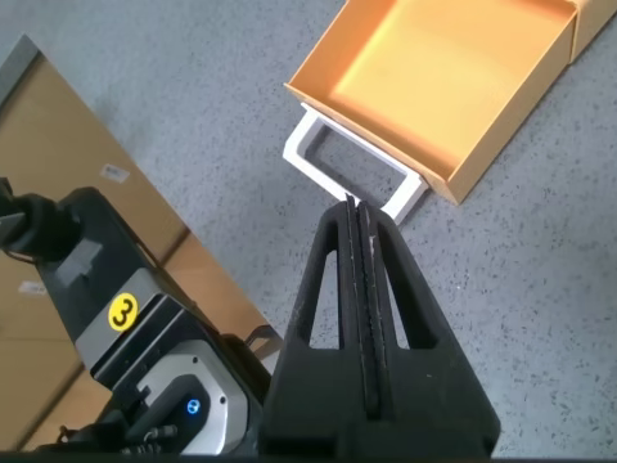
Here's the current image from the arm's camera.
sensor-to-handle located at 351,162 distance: 0.42m
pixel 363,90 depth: 0.44m
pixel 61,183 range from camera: 1.11m
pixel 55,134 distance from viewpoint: 1.04m
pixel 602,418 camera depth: 0.28m
